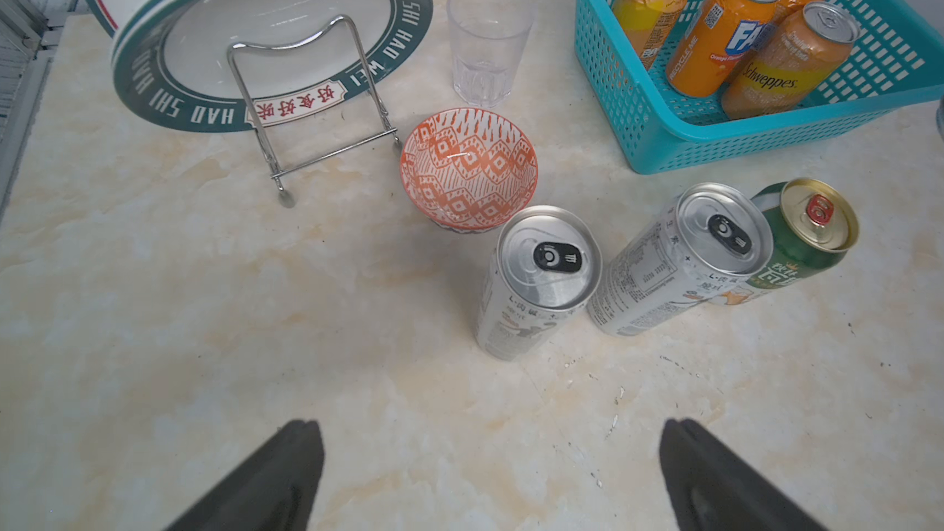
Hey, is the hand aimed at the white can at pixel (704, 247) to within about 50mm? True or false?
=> false
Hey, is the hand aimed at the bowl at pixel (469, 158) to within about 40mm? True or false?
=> true
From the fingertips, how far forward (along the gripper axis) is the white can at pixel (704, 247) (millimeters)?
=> 107mm
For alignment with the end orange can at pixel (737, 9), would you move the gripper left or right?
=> right
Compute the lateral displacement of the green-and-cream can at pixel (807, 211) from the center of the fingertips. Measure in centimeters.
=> right 22.0cm
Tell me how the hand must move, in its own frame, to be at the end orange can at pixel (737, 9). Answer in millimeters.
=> right 242mm, up 97mm, forward 332mm
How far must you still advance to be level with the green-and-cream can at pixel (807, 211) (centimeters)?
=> 16.3cm
